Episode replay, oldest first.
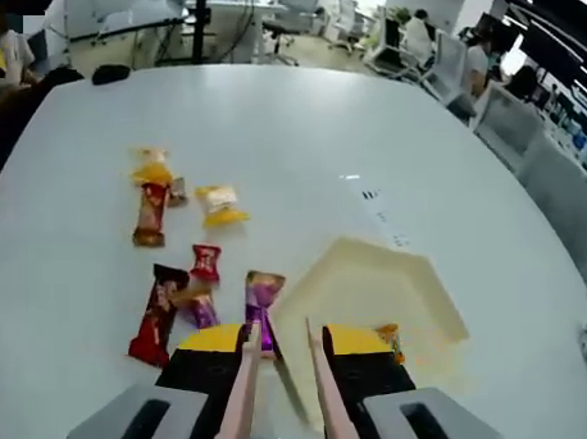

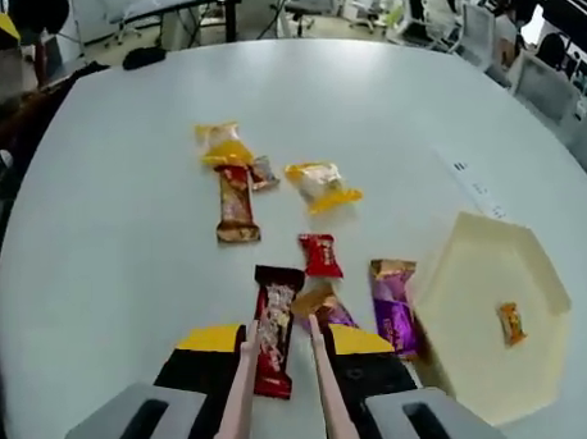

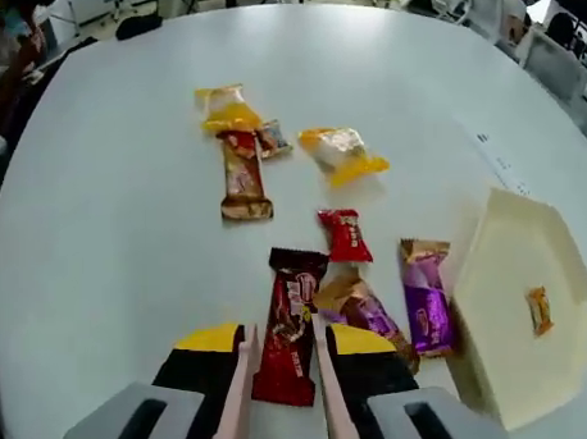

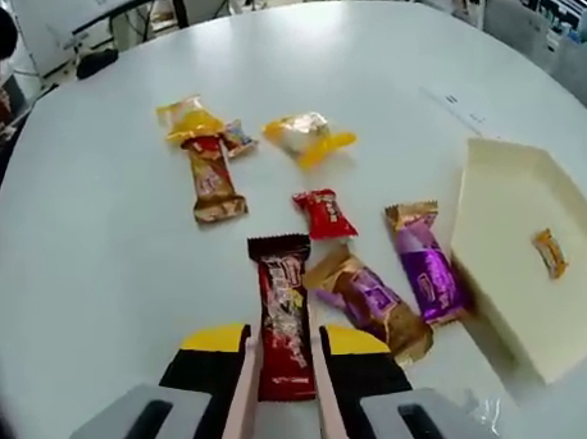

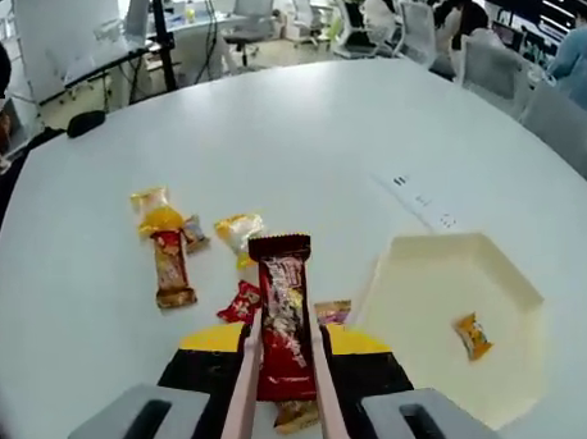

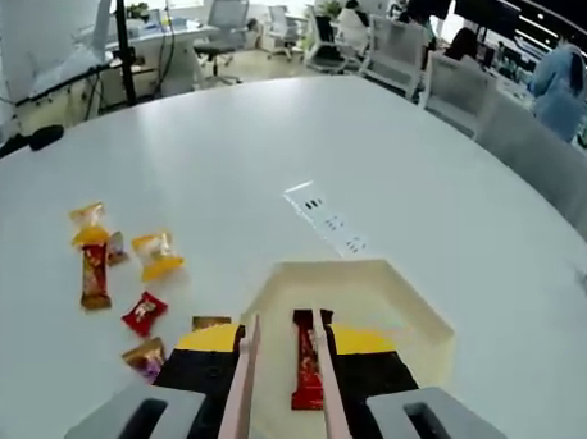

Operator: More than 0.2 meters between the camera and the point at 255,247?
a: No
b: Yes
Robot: b
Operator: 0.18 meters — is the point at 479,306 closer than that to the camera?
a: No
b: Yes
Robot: a
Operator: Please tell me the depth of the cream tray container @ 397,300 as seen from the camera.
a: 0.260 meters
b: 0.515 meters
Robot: a
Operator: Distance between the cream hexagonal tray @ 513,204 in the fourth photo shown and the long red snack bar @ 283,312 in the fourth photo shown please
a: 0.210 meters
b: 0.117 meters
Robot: a
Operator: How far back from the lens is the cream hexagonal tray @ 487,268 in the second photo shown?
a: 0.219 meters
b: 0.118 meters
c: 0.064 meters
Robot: a
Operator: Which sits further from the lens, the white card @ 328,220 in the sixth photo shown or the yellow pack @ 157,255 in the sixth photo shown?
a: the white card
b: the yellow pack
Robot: a
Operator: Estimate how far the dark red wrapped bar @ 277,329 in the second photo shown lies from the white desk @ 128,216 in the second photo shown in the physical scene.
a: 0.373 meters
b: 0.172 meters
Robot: b
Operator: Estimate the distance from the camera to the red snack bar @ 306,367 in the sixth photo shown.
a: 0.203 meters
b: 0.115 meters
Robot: a
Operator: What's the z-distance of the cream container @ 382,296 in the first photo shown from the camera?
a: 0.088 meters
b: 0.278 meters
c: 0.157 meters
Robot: b
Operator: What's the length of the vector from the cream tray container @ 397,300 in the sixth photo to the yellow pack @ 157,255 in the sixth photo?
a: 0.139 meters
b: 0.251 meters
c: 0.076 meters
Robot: b
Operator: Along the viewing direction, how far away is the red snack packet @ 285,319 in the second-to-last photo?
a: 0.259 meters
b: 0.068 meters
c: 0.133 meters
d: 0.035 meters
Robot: c
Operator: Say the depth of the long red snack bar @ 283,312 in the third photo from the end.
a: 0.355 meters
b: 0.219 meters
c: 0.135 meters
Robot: c
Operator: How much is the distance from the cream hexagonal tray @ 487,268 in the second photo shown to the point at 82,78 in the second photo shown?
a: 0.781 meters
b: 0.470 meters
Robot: a
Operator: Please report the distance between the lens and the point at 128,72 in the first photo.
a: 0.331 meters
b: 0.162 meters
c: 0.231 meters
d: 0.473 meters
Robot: d
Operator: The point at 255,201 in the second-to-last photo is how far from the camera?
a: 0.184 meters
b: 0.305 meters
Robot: b
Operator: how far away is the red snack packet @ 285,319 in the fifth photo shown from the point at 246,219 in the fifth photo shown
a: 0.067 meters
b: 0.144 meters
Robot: b
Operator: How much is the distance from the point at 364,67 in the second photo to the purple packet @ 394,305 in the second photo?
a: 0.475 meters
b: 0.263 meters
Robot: a
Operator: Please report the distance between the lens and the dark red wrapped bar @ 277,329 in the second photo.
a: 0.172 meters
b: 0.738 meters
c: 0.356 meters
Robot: a
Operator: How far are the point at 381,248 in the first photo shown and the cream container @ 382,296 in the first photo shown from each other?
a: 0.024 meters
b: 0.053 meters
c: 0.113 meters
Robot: b
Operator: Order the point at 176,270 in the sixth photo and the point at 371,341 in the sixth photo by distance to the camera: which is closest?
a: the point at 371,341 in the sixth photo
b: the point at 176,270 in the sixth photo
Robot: a
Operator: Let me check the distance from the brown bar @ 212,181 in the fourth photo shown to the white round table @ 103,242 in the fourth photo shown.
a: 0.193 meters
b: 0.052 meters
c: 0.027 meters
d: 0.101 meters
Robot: d
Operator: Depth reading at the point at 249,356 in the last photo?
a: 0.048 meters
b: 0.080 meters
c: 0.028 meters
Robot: b
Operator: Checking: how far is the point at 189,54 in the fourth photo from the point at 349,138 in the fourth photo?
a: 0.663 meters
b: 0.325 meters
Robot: b
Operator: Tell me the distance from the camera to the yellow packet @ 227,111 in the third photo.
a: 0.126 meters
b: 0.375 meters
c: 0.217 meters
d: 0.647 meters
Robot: c
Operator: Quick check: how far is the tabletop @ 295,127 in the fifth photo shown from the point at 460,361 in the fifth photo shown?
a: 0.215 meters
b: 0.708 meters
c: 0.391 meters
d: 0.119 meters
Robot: c
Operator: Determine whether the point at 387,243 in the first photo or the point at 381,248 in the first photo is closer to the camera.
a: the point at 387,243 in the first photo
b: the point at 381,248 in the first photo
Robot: b
